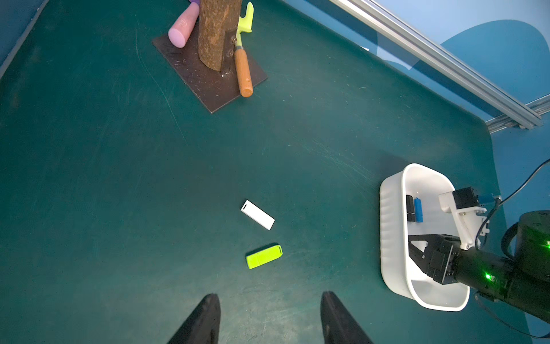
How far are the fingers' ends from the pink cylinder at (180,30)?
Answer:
about 35.5 centimeters
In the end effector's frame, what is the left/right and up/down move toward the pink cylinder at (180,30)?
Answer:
13.9 centimeters to the left; 14.5 centimeters up
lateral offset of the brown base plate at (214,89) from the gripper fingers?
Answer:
9.6 centimeters to the left
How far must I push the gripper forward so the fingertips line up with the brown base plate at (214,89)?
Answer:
about 29.0 centimeters
